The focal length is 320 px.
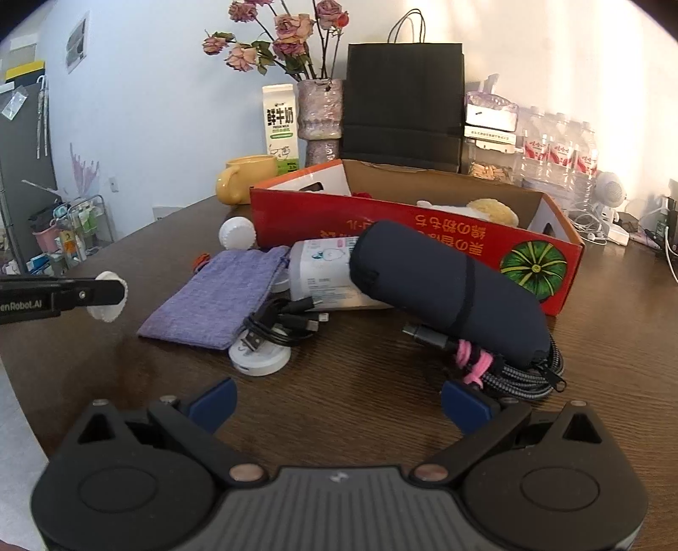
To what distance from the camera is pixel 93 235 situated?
137.9cm

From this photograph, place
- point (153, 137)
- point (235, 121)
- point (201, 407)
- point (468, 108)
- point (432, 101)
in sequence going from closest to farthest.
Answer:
point (201, 407), point (468, 108), point (432, 101), point (235, 121), point (153, 137)

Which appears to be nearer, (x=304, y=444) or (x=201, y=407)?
(x=201, y=407)

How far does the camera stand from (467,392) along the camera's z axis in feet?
0.344

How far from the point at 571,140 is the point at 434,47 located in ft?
1.148

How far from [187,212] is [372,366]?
478mm

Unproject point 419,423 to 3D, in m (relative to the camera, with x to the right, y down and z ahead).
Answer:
(0.043, 0.064, 0.160)

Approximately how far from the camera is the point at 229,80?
75.8 centimetres

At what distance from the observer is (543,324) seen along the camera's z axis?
175 mm

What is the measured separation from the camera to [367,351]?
21.0 centimetres

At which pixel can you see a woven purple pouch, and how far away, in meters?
(216, 293), 0.260 meters

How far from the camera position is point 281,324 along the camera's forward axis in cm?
21.2

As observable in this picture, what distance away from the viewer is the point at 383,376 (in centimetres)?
19.1

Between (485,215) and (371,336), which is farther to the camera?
(485,215)

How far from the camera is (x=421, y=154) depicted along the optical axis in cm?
57.7

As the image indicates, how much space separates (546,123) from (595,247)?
1.004 ft

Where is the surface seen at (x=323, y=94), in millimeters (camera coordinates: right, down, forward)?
(-38, -465, 581)

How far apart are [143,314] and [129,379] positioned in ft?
0.282
